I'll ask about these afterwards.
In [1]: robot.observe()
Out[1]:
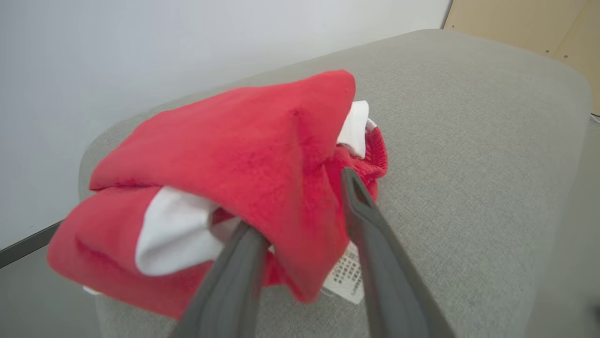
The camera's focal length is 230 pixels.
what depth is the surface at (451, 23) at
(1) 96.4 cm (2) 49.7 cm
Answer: 1
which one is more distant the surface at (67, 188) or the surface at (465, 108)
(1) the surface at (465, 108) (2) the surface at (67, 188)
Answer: 2
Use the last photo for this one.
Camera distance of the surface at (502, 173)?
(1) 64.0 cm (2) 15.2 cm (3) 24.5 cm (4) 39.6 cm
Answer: 3
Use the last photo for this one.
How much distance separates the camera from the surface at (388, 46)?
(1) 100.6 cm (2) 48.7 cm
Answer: 2
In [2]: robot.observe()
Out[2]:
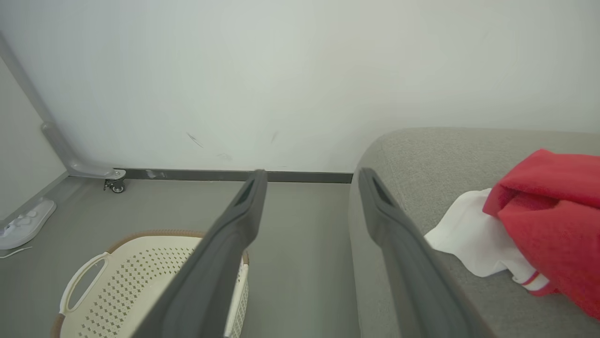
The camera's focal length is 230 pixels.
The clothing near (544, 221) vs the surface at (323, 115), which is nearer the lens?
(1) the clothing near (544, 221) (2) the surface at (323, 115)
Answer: 1
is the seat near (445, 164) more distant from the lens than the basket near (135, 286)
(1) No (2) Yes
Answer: 1
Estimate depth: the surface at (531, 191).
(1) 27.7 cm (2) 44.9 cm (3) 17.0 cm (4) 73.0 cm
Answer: 3
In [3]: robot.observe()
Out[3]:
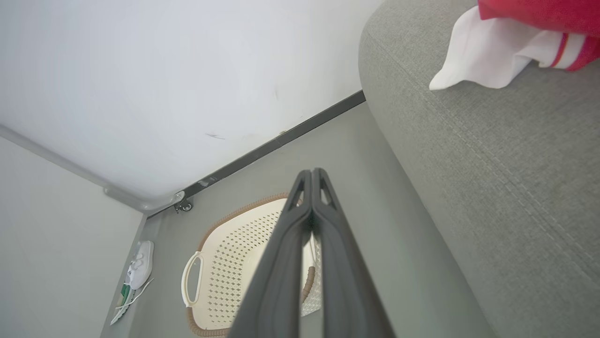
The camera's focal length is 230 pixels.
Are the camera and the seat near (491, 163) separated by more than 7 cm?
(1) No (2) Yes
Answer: 2
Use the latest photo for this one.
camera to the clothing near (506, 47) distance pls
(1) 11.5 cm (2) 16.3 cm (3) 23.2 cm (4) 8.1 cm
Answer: 2
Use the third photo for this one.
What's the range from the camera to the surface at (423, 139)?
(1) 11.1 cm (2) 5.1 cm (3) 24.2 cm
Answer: 3
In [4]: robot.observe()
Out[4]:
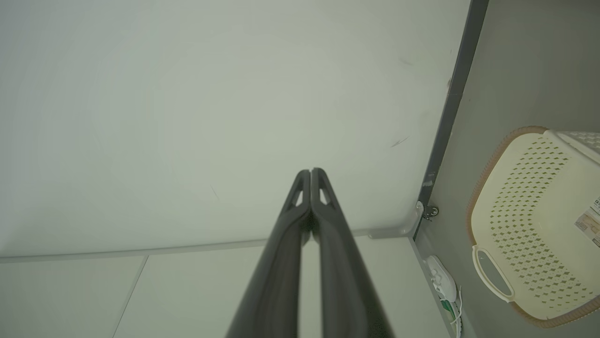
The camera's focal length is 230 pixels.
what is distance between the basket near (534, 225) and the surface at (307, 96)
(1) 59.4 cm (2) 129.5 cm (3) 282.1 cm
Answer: 1
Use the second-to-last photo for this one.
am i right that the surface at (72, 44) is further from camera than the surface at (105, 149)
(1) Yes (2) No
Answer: 2
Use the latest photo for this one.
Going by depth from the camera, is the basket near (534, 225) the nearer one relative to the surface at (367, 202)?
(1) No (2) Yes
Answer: 2
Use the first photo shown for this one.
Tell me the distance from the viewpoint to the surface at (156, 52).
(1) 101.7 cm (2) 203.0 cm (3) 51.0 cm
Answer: 3
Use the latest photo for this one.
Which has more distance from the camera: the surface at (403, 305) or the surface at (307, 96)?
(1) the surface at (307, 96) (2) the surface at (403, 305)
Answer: 2
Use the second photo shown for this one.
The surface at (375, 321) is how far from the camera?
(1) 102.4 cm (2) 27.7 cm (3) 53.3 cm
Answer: 2
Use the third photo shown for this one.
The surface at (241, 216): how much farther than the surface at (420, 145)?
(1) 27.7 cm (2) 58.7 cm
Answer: 1
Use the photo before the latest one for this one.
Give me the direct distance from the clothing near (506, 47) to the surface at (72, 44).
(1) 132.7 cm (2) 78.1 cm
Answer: 2
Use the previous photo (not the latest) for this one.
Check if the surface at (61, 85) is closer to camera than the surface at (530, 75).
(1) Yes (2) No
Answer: 2
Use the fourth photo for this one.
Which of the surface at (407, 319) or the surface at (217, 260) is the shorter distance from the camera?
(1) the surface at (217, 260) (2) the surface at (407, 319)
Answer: 2
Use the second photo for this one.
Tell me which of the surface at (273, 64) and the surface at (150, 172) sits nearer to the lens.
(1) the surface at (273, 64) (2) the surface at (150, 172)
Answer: 1
